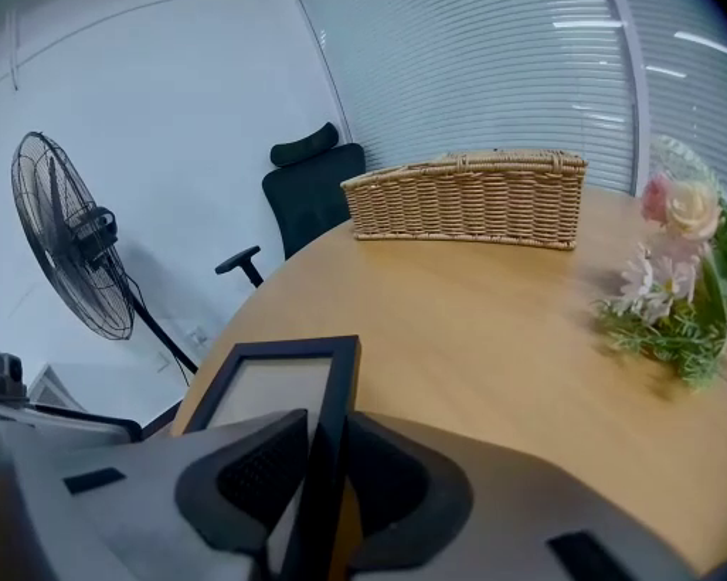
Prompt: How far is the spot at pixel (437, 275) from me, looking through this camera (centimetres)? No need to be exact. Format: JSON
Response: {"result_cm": 21}

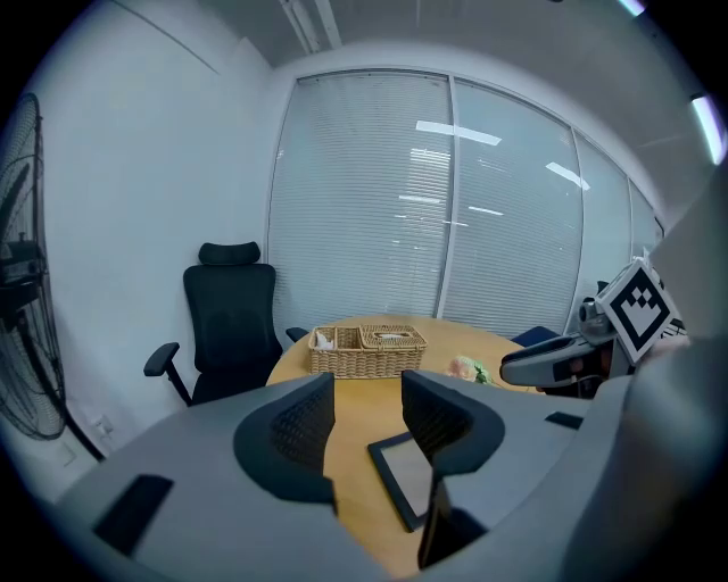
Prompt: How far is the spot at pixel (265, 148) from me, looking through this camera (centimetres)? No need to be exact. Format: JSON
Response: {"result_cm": 80}

